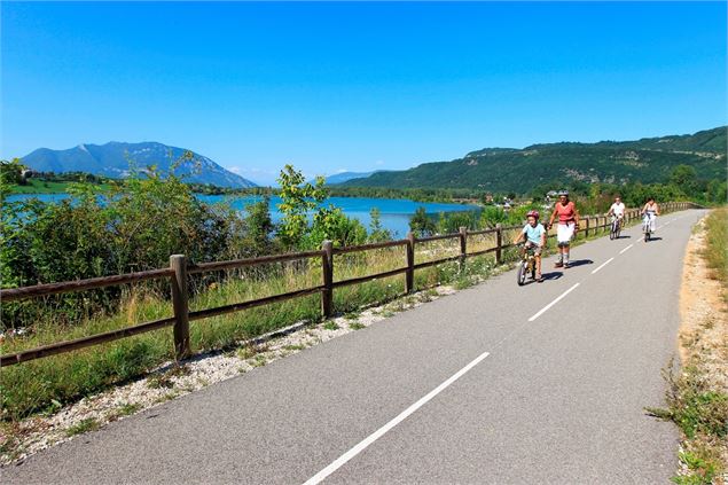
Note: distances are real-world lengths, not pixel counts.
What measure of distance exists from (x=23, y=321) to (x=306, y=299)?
489cm

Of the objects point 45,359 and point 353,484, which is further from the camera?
point 45,359

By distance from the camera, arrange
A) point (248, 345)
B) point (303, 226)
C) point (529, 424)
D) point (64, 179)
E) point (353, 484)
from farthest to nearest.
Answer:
point (303, 226), point (64, 179), point (248, 345), point (529, 424), point (353, 484)

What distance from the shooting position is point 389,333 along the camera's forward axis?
7.49 m

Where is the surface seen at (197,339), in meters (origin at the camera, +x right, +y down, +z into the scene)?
(-2.40, 1.41, 6.53)

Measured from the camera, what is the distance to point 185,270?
241 inches

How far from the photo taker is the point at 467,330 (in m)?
7.54

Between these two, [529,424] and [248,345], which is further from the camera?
[248,345]

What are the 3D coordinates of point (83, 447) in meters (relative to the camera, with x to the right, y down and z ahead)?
(-2.47, 1.81, 3.98)

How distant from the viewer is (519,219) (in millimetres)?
40500

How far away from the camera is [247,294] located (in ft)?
28.3

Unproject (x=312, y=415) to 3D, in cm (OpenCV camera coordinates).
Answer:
(-52, 173, 452)

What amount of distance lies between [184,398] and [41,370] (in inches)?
65.2

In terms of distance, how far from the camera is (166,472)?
11.7 ft

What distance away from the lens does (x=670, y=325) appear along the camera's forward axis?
25.6 feet

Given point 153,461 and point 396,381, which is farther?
point 396,381

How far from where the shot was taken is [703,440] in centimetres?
400

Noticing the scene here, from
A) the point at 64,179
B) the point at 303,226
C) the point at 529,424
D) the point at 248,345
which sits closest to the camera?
the point at 529,424

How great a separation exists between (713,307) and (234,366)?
912 cm

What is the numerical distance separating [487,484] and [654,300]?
8248mm

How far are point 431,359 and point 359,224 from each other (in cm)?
1406

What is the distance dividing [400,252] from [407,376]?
9594 millimetres

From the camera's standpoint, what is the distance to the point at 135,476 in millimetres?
3529
